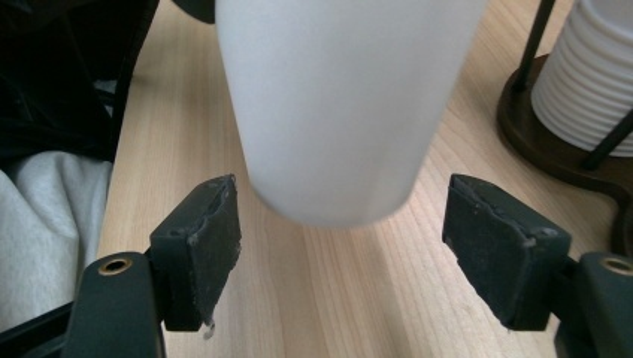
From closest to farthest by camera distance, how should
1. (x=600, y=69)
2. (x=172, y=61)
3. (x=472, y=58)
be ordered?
(x=600, y=69)
(x=472, y=58)
(x=172, y=61)

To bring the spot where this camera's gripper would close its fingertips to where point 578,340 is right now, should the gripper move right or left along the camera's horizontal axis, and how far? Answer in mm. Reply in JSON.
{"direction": "right", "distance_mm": 39}

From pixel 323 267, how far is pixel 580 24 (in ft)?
0.561

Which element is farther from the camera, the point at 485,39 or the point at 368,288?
the point at 485,39

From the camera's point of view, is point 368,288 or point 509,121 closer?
point 368,288

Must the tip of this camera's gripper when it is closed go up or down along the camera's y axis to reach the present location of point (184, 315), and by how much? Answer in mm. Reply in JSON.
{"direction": "down", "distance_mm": 22}

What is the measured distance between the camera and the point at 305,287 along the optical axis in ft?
0.571

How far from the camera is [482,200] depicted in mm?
82

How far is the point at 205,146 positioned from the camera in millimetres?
244

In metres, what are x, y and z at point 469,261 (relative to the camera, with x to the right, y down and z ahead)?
(0.042, 0.023, 0.088)

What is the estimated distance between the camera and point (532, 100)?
0.197m

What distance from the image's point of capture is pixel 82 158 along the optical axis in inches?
11.78

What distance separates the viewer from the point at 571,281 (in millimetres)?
62

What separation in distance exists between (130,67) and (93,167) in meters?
0.100

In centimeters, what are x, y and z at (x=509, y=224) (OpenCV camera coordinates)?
(4.2, 1.0, 7.1)

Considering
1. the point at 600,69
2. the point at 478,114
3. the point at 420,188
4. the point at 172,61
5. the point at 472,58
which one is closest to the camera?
the point at 600,69

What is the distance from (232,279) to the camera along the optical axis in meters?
0.183

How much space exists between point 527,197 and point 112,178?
0.916 feet

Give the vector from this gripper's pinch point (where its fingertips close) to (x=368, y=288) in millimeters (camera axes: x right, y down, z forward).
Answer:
(18, 50, 55)

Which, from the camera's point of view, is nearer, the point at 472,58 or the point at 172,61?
the point at 472,58

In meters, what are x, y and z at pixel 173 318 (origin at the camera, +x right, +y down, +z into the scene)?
(-0.030, 0.030, 0.068)

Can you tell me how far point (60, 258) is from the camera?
0.201m

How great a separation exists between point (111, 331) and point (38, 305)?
0.188 metres

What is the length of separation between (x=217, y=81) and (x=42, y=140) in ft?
0.531

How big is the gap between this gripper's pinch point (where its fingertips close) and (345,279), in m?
0.076

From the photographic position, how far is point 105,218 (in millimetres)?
224

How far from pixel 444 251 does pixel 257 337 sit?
106 mm
